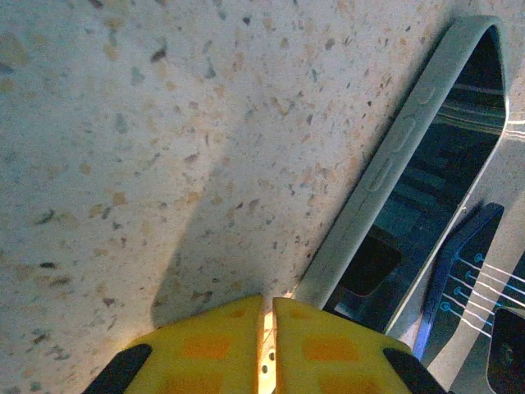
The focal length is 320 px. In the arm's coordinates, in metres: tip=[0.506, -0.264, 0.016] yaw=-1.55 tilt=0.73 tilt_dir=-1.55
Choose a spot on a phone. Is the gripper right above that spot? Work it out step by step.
Phone: at (362, 278)
Going straight down, the gripper lands at: (262, 310)
Gap right in the image: about 0.039 m
Gap up in the image: about -0.005 m, ignoring height (the point only appears above the landing spot because of the viewpoint)
Image right, in the arm's axes = (cos(yaw), sin(yaw)) = (cos(-1.55), sin(-1.55)) = (0.021, -1.000)
Image up, in the arm's axes = (-sin(yaw), cos(yaw)) = (1.000, 0.021)
Move = gap right * image right + gap up * image up = 0.039 * (0.021, -1.000) + (-0.005) * (1.000, 0.021) = (-0.004, -0.039) m
Target = tip + move = (0.506, -0.264) + (-0.004, -0.039) = (0.502, -0.303) m
Length of the move = sqrt((-0.004)^2 + (-0.039)^2) = 0.039 m
Lined up (within 0.02 m)? 0.039 >= 0.02, so no
